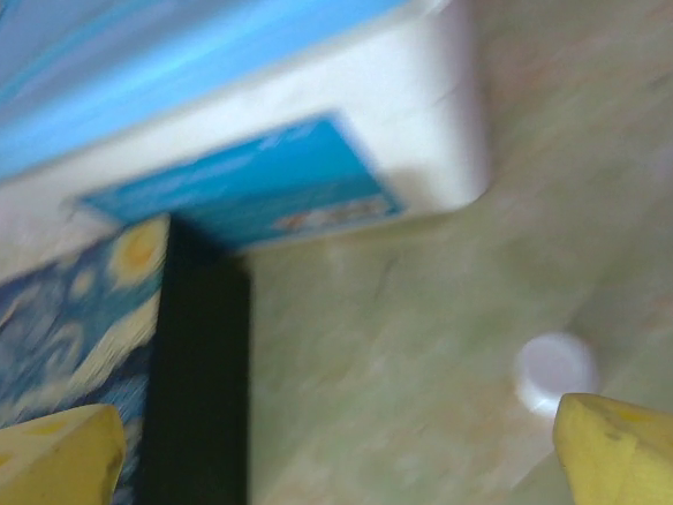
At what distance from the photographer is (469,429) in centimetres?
22.5

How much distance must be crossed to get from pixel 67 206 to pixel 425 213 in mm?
224

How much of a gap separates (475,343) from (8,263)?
1.790 ft

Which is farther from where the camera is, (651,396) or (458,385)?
(458,385)

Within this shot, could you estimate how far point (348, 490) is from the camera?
239 mm

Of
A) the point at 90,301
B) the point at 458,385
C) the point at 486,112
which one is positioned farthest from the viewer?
the point at 486,112

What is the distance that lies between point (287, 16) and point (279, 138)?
75mm

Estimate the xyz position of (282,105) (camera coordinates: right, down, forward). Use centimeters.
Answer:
(-2.3, -6.2, 18.7)

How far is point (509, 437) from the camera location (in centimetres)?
21.6

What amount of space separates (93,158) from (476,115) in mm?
191

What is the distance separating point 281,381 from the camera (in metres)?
0.286

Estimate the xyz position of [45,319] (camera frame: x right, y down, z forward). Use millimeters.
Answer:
(-187, 43, 284)

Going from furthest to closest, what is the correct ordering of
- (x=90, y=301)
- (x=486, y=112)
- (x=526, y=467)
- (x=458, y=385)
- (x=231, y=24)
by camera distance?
(x=486, y=112)
(x=90, y=301)
(x=458, y=385)
(x=526, y=467)
(x=231, y=24)

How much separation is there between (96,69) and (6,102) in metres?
0.074

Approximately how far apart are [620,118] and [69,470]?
0.980 feet

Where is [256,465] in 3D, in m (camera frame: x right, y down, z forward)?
(-0.048, 0.128, 0.270)

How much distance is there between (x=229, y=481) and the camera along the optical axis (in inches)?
9.95

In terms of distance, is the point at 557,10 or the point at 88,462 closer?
the point at 88,462

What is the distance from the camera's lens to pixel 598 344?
0.215 m

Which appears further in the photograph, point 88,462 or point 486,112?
point 486,112

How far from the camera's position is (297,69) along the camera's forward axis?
0.167 meters

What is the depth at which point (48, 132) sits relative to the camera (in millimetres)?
191

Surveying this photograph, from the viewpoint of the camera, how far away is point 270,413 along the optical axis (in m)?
0.280
